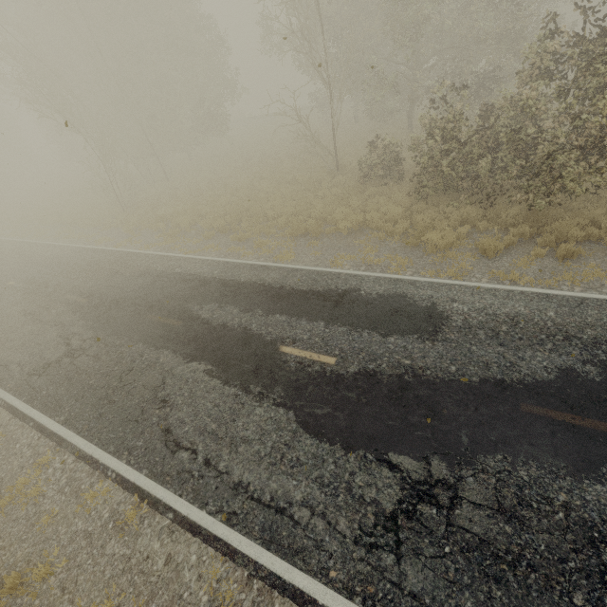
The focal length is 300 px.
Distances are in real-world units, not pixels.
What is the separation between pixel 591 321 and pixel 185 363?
932 centimetres

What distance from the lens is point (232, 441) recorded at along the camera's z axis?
233 inches

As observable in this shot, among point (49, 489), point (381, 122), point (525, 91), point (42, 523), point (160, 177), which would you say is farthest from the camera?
point (160, 177)

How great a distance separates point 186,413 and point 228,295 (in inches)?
163

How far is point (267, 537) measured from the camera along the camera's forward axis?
4656mm

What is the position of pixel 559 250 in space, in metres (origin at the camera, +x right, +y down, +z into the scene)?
(6.95, -1.43, 8.25)

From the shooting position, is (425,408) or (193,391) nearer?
(425,408)

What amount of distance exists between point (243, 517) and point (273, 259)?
8.40 metres

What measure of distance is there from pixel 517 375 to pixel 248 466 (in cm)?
533

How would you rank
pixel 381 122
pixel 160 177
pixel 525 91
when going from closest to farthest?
pixel 525 91, pixel 381 122, pixel 160 177

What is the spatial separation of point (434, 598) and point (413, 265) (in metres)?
7.71

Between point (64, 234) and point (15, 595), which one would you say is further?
point (64, 234)

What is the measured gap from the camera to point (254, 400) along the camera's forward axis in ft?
21.3

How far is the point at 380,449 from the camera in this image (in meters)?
5.24

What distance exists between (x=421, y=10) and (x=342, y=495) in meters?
18.6

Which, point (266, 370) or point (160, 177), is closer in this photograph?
point (266, 370)

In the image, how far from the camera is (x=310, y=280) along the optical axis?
31.8ft

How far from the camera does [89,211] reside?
21969 millimetres

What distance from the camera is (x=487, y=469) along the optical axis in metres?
4.70

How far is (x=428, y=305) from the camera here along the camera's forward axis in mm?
7738

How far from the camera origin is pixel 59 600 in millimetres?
4699

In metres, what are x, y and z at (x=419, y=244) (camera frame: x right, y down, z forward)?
(4.00, -2.04, 10.45)

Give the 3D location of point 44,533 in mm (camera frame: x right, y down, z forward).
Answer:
(-4704, 4171, 5504)
